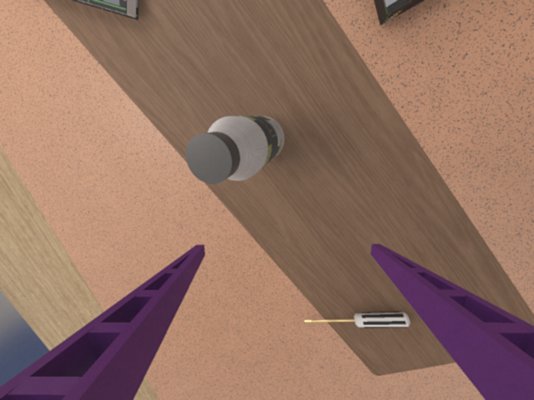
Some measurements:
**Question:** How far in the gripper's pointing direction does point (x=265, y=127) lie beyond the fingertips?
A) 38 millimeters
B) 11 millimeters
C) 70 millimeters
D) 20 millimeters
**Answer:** C

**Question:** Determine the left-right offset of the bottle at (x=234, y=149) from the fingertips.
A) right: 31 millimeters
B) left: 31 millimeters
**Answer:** B

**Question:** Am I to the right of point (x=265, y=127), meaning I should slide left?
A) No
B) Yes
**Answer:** B

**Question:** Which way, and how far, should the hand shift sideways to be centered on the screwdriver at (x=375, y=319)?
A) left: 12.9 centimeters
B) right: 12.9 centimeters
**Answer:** B

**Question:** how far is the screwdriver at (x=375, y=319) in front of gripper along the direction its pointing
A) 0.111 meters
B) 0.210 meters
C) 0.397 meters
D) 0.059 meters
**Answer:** A

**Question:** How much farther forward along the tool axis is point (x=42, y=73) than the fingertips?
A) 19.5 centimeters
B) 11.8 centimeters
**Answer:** A

